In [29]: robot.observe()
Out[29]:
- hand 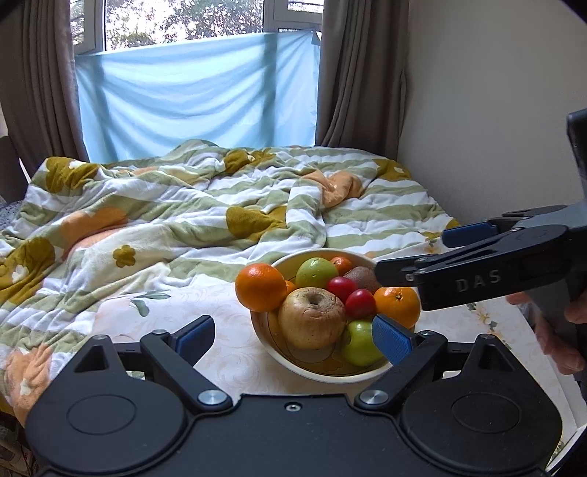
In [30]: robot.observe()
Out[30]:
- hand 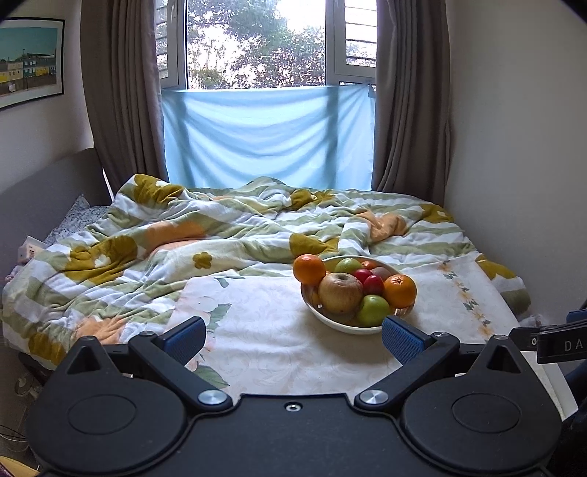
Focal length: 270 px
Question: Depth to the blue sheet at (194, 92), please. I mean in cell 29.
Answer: 44.1 inches

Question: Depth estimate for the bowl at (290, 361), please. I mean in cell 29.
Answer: 10.8 inches

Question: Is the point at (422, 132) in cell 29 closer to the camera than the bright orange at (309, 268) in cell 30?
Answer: no

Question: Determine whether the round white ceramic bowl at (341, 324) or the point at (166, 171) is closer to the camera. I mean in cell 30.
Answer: the round white ceramic bowl at (341, 324)

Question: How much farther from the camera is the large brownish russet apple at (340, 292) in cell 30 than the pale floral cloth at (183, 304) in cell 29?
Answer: 2.4 inches

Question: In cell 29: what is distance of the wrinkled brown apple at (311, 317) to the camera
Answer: 10.0 inches

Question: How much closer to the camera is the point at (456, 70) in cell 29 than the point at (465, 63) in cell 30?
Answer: 5.9 inches

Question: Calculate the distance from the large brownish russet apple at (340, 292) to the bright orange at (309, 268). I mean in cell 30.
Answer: 2.6 inches

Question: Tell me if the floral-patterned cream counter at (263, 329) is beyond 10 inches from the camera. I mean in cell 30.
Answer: yes

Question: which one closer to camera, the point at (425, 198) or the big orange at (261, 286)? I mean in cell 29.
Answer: the big orange at (261, 286)

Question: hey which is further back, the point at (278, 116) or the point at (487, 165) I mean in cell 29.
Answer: the point at (278, 116)

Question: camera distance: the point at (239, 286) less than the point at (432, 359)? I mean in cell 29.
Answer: no

